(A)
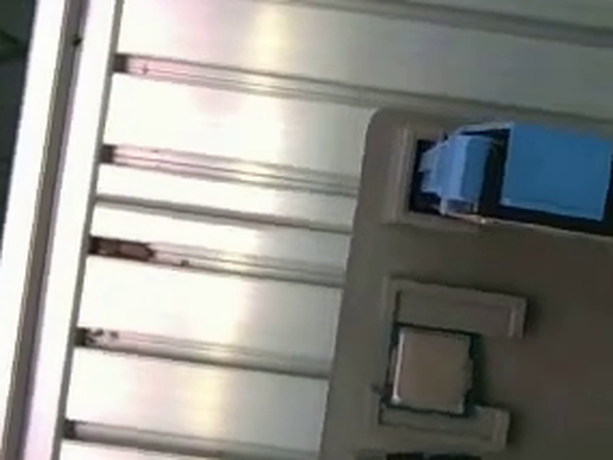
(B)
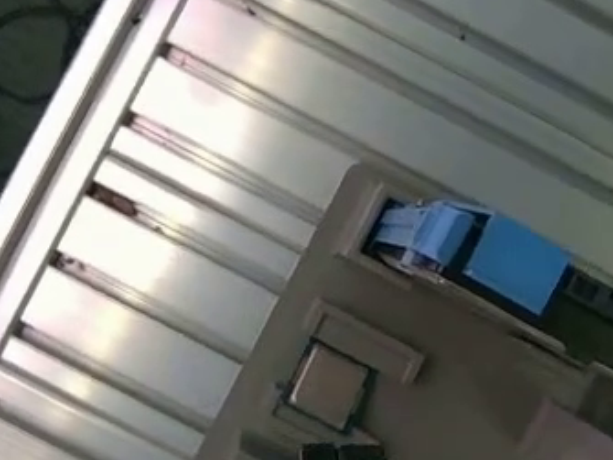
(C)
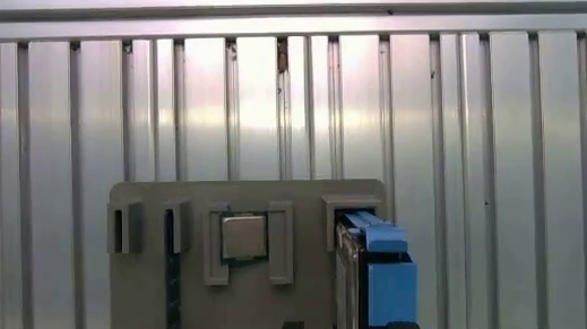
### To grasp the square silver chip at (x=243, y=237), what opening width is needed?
Approx. 32 millimetres.

